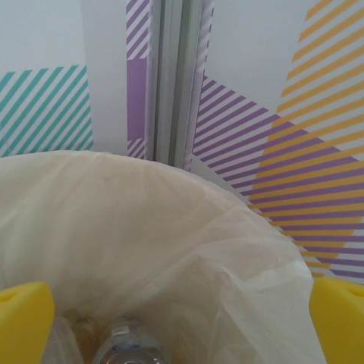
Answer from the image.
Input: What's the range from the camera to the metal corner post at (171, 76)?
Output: approximately 27.8 centimeters
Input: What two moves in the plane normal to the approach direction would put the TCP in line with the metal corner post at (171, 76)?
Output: 0.6 centimeters left; 3.9 centimeters up
